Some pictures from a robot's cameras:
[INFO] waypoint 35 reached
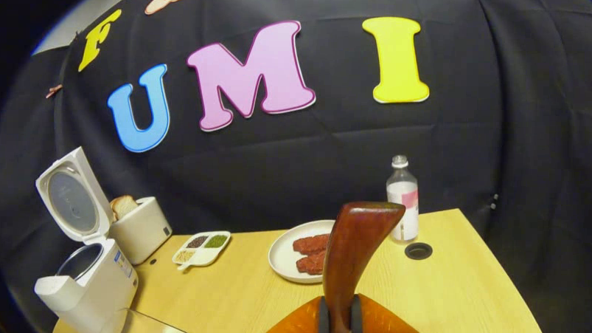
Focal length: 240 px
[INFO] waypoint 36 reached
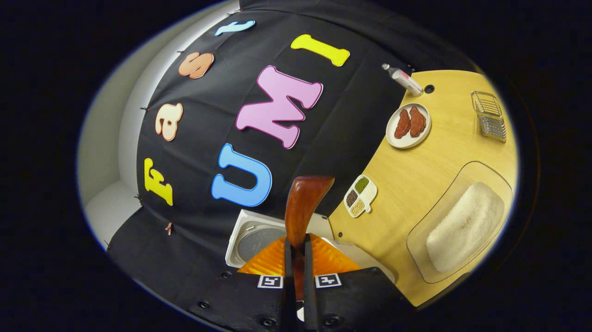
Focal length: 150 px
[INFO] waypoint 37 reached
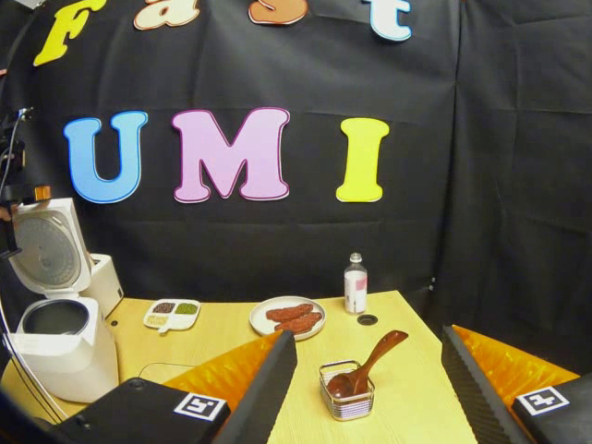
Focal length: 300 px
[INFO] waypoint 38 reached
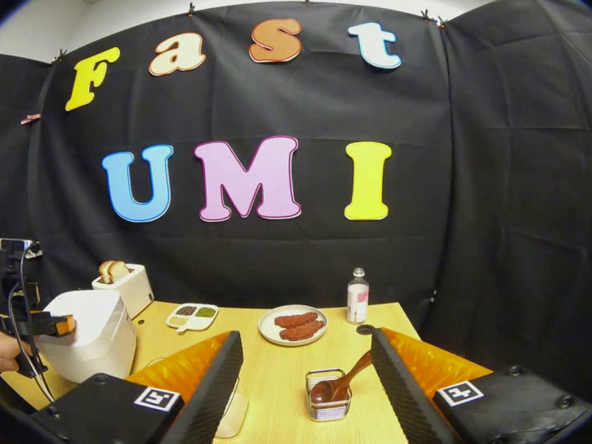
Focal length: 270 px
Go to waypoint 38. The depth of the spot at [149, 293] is 852 mm.
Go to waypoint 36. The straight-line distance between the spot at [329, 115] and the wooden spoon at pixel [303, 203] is 605 mm.
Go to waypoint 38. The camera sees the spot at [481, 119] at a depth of 723 mm.
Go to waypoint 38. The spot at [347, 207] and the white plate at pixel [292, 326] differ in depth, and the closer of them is the white plate at pixel [292, 326].
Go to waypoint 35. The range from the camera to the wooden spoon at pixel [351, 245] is 95 mm.
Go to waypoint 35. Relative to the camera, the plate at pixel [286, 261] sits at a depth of 450 mm.
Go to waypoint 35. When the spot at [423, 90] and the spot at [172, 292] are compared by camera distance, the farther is the spot at [423, 90].
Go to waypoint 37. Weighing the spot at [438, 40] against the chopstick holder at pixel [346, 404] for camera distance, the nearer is the chopstick holder at pixel [346, 404].
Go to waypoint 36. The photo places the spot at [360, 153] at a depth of 670 mm.
